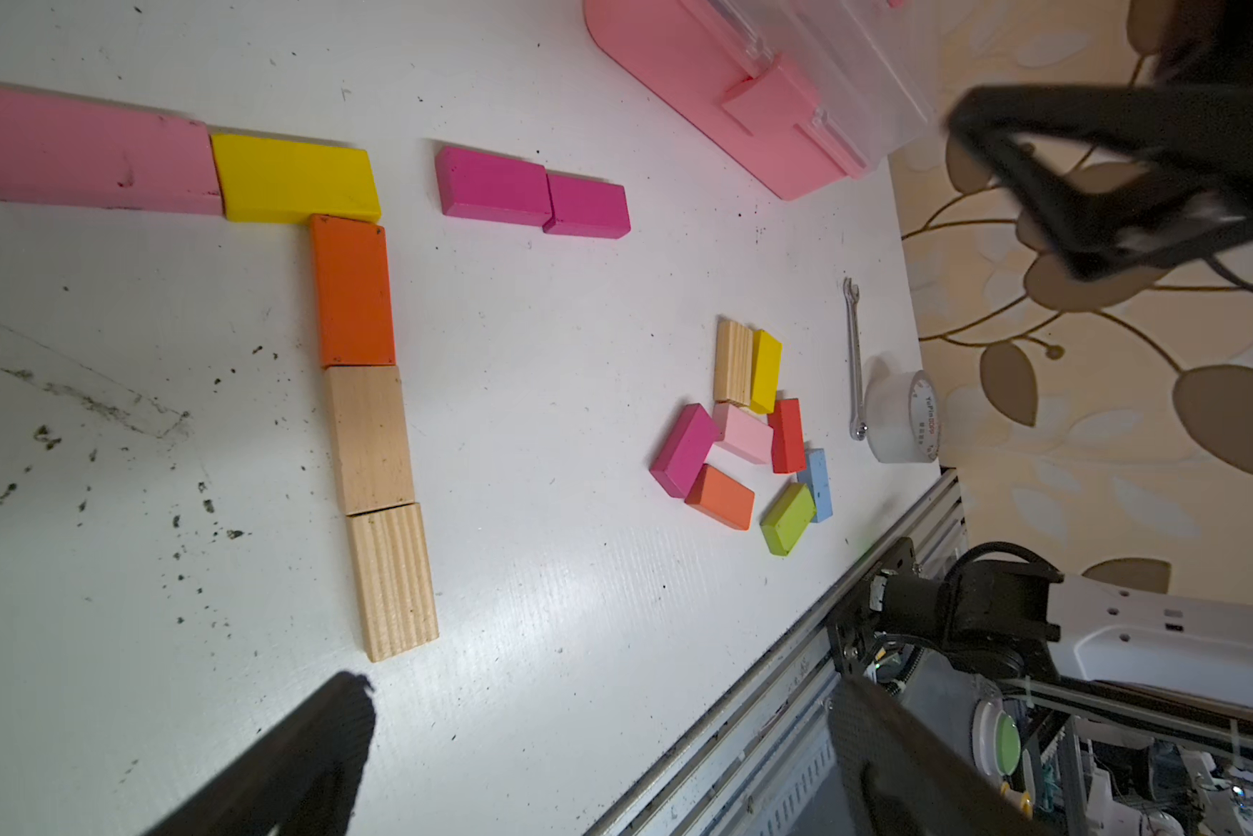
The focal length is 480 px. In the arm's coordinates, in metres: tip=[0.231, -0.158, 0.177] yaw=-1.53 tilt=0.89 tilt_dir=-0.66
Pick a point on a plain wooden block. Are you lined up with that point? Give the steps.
Plain wooden block: at (366, 412)
Where the gripper would land if lowered straight down: (394, 596)
Offset right in the picture ≈ -0.017 m
Offset up in the picture ≈ 0.075 m
Picture right, in the arm's axes = (cos(yaw), sin(yaw)) = (cos(-1.53), sin(-1.53)) = (0.041, -0.999)
Picture up, in the arm's axes = (-sin(yaw), cos(yaw)) = (0.999, 0.041)
Move = offset right × picture right + offset up × picture up = -0.017 × (0.041, -0.999) + 0.075 × (0.999, 0.041) = (0.074, 0.020) m
New position = tip + move = (0.231, -0.158) + (0.074, 0.020) = (0.305, -0.138) m
Length of the move = √(0.074² + 0.020²) = 0.077 m
Lined up (within 0.02 m)? 0.077 ≥ 0.02, so no
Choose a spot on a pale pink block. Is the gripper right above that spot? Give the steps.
Pale pink block: at (57, 150)
Where the gripper would land if lowered straight down: (394, 596)
Offset right in the picture ≈ -0.116 m
Offset up in the picture ≈ 0.145 m
Picture right, in the arm's axes = (cos(yaw), sin(yaw)) = (cos(-1.53), sin(-1.53)) = (0.041, -0.999)
Picture up, in the arm's axes = (-sin(yaw), cos(yaw)) = (0.999, 0.041)
Move = offset right × picture right + offset up × picture up = -0.116 × (0.041, -0.999) + 0.145 × (0.999, 0.041) = (0.140, 0.122) m
New position = tip + move = (0.231, -0.158) + (0.140, 0.122) = (0.371, -0.036) m
Length of the move = √(0.140² + 0.122²) = 0.186 m
Lined up (within 0.02 m)? 0.186 ≥ 0.02, so no
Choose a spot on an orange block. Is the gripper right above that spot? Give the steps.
Orange block: at (347, 245)
Where the gripper would land if lowered straight down: (394, 596)
Offset right in the picture ≈ -0.030 m
Offset up in the picture ≈ 0.142 m
Picture right, in the arm's axes = (cos(yaw), sin(yaw)) = (cos(-1.53), sin(-1.53)) = (0.041, -0.999)
Picture up, in the arm's axes = (-sin(yaw), cos(yaw)) = (0.999, 0.041)
Move = offset right × picture right + offset up × picture up = -0.030 × (0.041, -0.999) + 0.142 × (0.999, 0.041) = (0.141, 0.036) m
New position = tip + move = (0.231, -0.158) + (0.141, 0.036) = (0.372, -0.122) m
Length of the move = √(0.141² + 0.036²) = 0.146 m
Lined up (within 0.02 m)? 0.146 ≥ 0.02, so no
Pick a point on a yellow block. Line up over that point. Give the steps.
Yellow block: at (285, 180)
Where the gripper would land if lowered straight down: (394, 596)
Offset right in the picture ≈ -0.055 m
Offset up in the picture ≈ 0.160 m
Picture right, in the arm's axes = (cos(yaw), sin(yaw)) = (cos(-1.53), sin(-1.53)) = (0.041, -0.999)
Picture up, in the arm's axes = (-sin(yaw), cos(yaw)) = (0.999, 0.041)
Move = offset right × picture right + offset up × picture up = -0.055 × (0.041, -0.999) + 0.160 × (0.999, 0.041) = (0.158, 0.062) m
New position = tip + move = (0.231, -0.158) + (0.158, 0.062) = (0.389, -0.096) m
Length of the move = √(0.158² + 0.062²) = 0.170 m
Lined up to begin with (within 0.02 m)? 0.170 ≥ 0.02, so no
